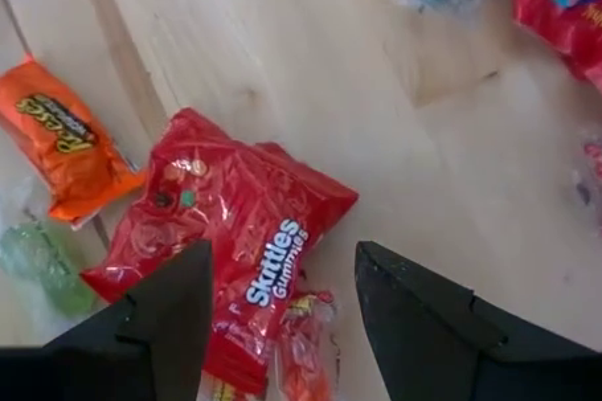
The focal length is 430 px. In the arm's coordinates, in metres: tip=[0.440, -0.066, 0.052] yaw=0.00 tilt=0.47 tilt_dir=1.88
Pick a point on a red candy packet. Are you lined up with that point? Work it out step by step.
Red candy packet: pixel (233, 195)
Going straight down, the gripper lands at: (293, 251)
Error right in the picture ~ -0.021 m
Error up in the picture ~ 0.019 m
Picture right, in the arm's axes = (cos(yaw), sin(yaw)) = (cos(0.00), sin(0.00)) = (1.000, 0.000)
Picture up, in the arm's axes = (-sin(yaw), cos(yaw)) = (0.000, 1.000)
Move = error right * picture right + error up * picture up = -0.021 * (1.000, 0.000) + 0.019 * (0.000, 1.000) = (-0.021, 0.019) m
New position = tip + move = (0.440, -0.066) + (-0.021, 0.019) = (0.419, -0.047) m
Length of the move = sqrt((-0.021)**2 + 0.019**2) = 0.028 m
Lined up (within 0.02 m)? 0.028 >= 0.02, so no
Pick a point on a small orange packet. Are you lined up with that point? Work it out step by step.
Small orange packet: pixel (50, 125)
Going straight down, the gripper lands at: (293, 251)
Error right in the picture ~ -0.093 m
Error up in the picture ~ 0.048 m
Picture right, in the arm's axes = (cos(yaw), sin(yaw)) = (cos(0.00), sin(0.00)) = (1.000, 0.000)
Picture up, in the arm's axes = (-sin(yaw), cos(yaw)) = (0.000, 1.000)
Move = error right * picture right + error up * picture up = -0.093 * (1.000, 0.000) + 0.048 * (0.000, 1.000) = (-0.093, 0.048) m
New position = tip + move = (0.440, -0.066) + (-0.093, 0.048) = (0.347, -0.018) m
Length of the move = sqrt((-0.093)**2 + 0.048**2) = 0.105 m
Lined up (within 0.02 m)? 0.105 >= 0.02, so no
